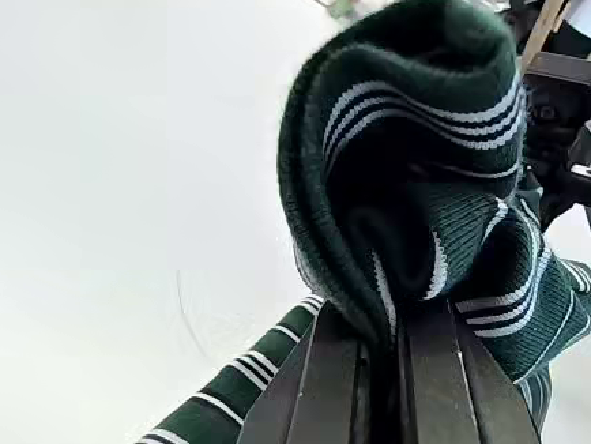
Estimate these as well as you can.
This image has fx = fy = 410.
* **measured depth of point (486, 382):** 56mm
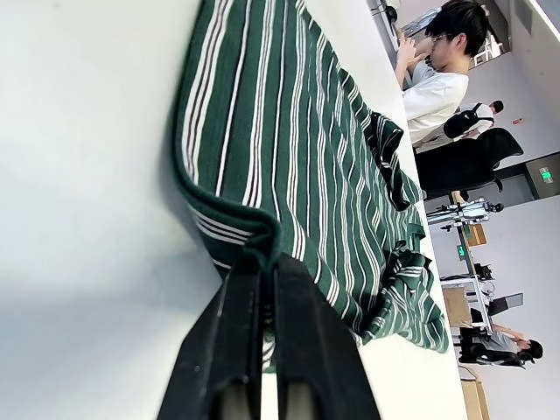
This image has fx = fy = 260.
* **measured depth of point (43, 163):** 81mm
